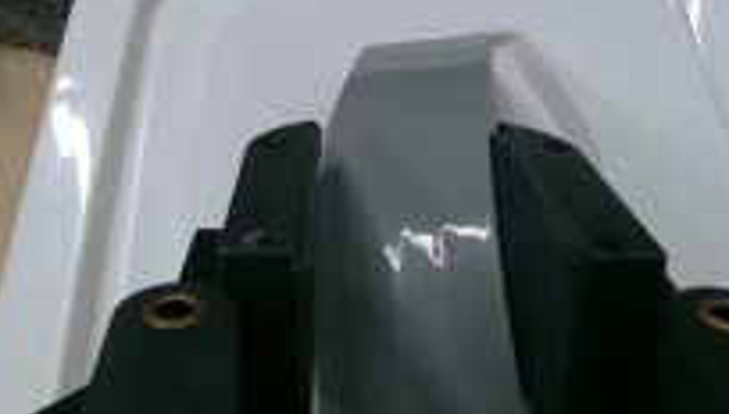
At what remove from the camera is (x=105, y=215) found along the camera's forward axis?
14.4 centimetres

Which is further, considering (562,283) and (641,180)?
(641,180)

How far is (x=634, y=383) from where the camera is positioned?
74mm

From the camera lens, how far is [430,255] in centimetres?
8.4

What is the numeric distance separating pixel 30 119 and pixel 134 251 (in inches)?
13.40

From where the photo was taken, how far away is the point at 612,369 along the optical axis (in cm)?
7.3

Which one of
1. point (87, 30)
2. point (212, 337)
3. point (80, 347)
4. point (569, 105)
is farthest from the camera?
point (87, 30)

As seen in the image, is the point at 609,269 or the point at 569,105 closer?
the point at 609,269

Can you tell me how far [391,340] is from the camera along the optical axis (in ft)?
0.272

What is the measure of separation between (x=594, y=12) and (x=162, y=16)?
9.5cm

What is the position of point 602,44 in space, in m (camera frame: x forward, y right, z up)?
(0.157, 0.048, 0.033)

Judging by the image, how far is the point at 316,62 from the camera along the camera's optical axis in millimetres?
158

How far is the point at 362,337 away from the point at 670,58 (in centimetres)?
10.2

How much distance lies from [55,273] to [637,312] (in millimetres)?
97

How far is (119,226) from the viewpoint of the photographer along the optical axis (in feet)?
0.480

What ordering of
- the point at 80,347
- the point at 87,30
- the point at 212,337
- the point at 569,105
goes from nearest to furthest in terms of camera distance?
1. the point at 212,337
2. the point at 80,347
3. the point at 569,105
4. the point at 87,30

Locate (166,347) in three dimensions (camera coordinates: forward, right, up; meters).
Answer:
(0.063, -0.016, -0.011)

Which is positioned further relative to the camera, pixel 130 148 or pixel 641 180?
pixel 130 148

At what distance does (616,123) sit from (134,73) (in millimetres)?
98

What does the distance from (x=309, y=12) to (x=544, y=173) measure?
0.094 m

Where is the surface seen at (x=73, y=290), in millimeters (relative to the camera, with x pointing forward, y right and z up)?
(128, -48, -14)

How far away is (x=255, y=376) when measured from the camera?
0.074m

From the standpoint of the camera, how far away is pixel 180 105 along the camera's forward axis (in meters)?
0.158
